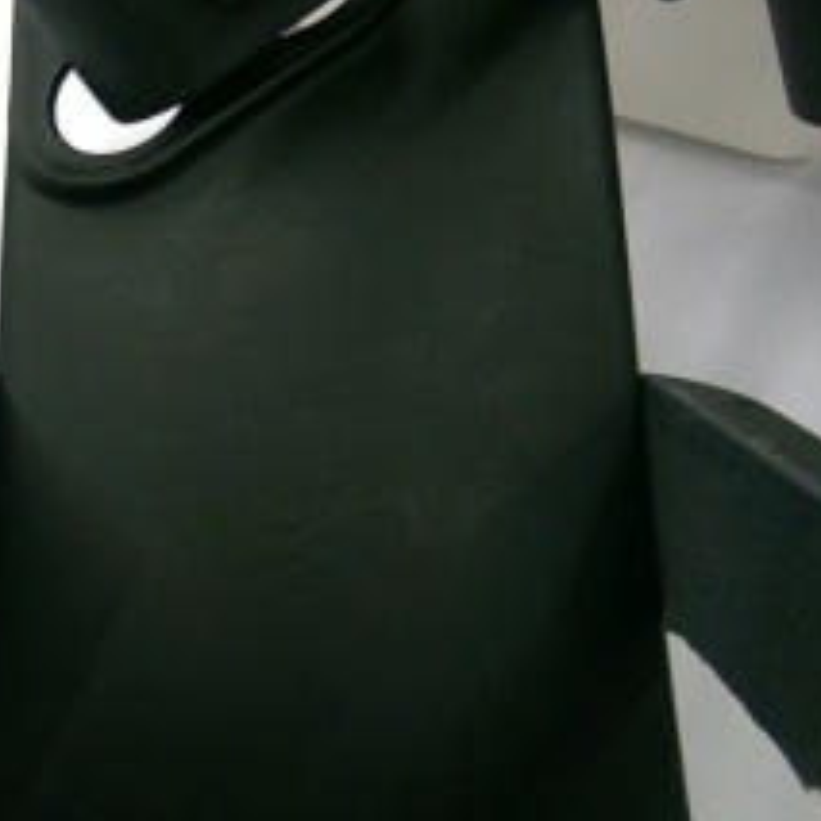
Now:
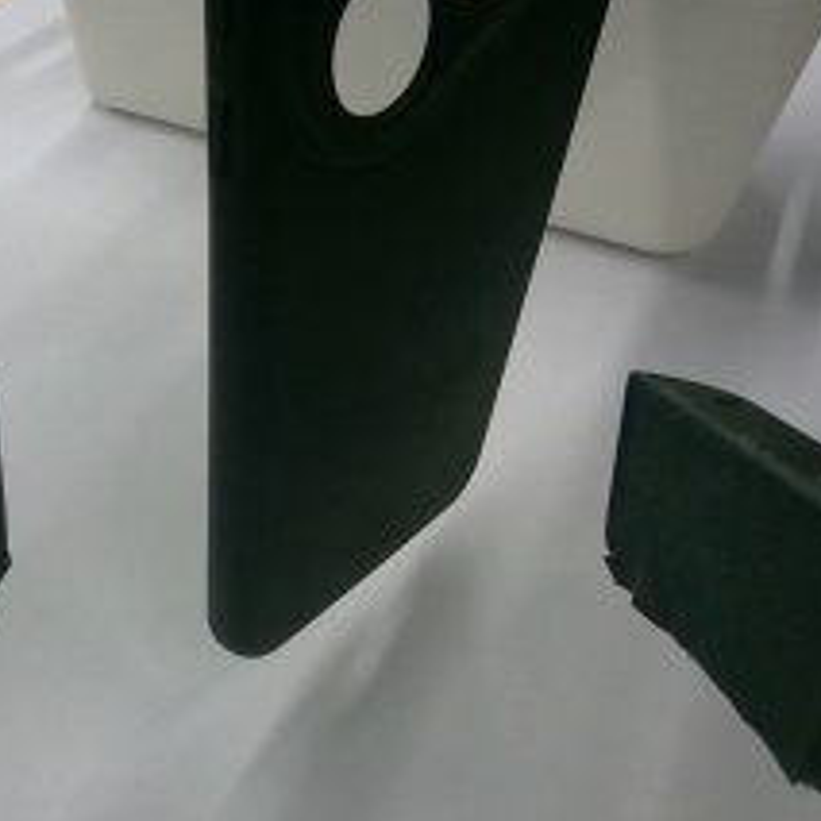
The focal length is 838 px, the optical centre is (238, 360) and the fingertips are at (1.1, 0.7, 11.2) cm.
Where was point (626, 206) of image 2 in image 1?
[735, 101]
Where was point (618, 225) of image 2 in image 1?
[726, 124]
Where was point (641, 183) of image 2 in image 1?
[756, 70]
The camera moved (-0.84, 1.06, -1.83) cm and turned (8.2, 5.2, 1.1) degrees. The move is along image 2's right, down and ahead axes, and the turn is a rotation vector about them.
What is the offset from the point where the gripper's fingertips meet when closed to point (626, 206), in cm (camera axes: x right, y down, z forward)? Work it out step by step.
Match in image 1: (735, 101)
Lens distortion: small
Corrected for the turn = (735, 101) rotated by (-8.2, -5.2, -1.1) degrees = (620, 229)
Disparity in y = 229 - 206 = 23 px
Pixels from centre = 229 - 360 = -131 px
Depth = (focal length * move down - pixels from centre * move ahead) / disparity = (838 * 1.06 - (-131) * (-1.83)) / 23 = (888.28 - 239.73) / 23 = 648.55 / 23 = 28.2 cm
Right of the camera = (x - centre x) * depth / focal length = (626 - 238) * 28.2 / 838 = 13.1 cm
Down from the camera = (y - centre y) * depth / focal length = (206 - 360) * 28.2 / 838 = -5.2 cm
From the fingertips = (right, down, depth) - fingertips = (13.1, -5.2, 28.2) - (1.1, 0.7, 11.2) = (12.0, -5.9, 17.0) cm
Is that point where the fingertips would close? no
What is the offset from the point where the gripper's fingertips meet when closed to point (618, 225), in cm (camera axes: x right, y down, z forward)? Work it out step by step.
Match in image 1: (726, 124)
Lens distortion: small
Corrected for the turn = (726, 124) rotated by (-8.2, -5.2, -1.1) degrees = (614, 249)
Disparity in y = 249 - 225 = 24 px
Pixels from centre = 249 - 360 = -111 px
Depth = (focal length * move down - pixels from centre * move ahead) / disparity = (838 * 1.06 - (-111) * (-1.83)) / 24 = (888.28 - 203.13) / 24 = 685.15 / 24 = 28.5 cm
Right of the camera = (x - centre x) * depth / focal length = (618 - 238) * 28.5 / 838 = 12.9 cm
Down from the camera = (y - centre y) * depth / focal length = (225 - 360) * 28.5 / 838 = -4.6 cm
From the fingertips = (right, down, depth) - fingertips = (12.9, -4.6, 28.5) - (1.1, 0.7, 11.2) = (11.8, -5.3, 17.3) cm
Is that point where the fingertips would close? no
